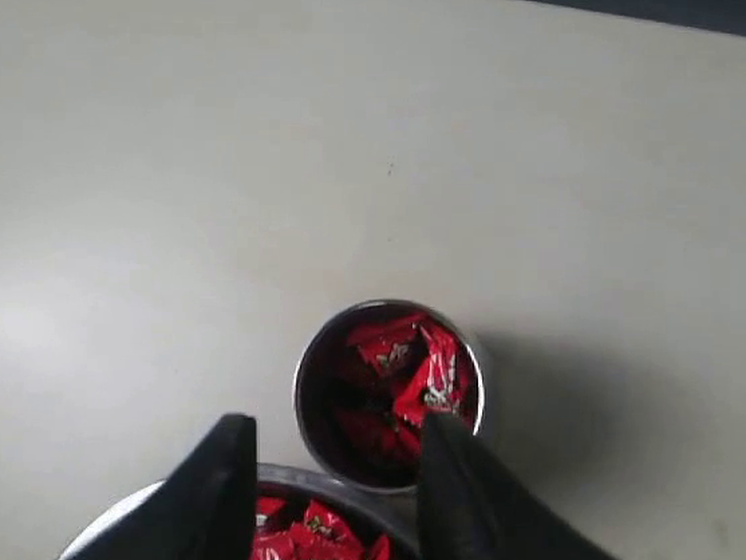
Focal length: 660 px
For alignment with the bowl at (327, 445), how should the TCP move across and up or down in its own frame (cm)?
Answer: Go 0.4 cm left and 6.5 cm down.
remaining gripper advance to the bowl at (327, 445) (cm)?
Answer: Roughly 10.0 cm ahead of the tips.
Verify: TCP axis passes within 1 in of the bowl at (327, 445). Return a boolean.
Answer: false
